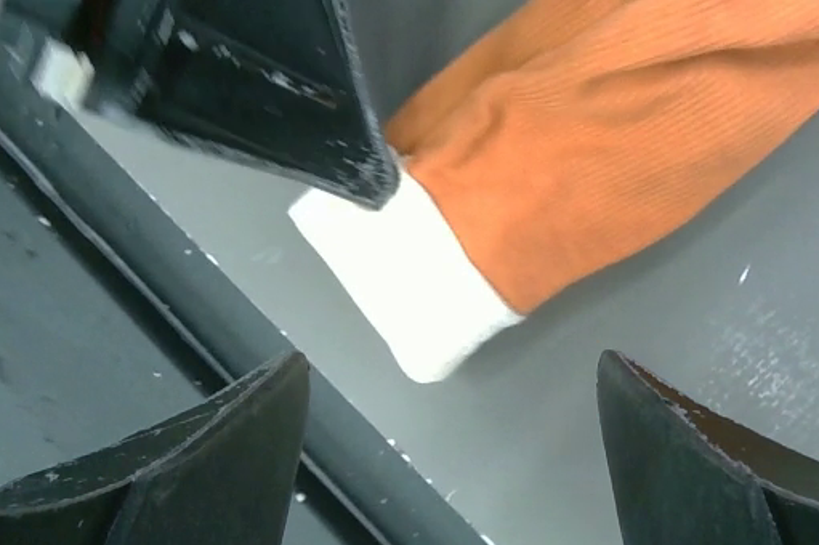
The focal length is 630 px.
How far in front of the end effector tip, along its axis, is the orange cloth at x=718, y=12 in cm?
7.4

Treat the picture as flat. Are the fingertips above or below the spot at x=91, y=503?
above

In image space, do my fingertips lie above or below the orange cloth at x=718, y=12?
below

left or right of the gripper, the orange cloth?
right

